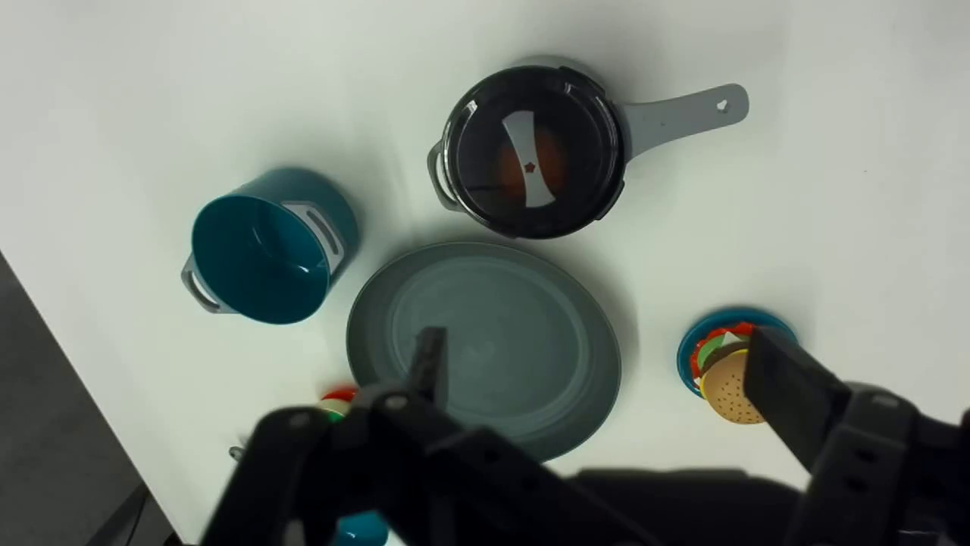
Measured point to point, the pot at (682, 120) and the lid at (482, 143) are 4.8in apart.
The lid at (482, 143) has a width of 4.3in.
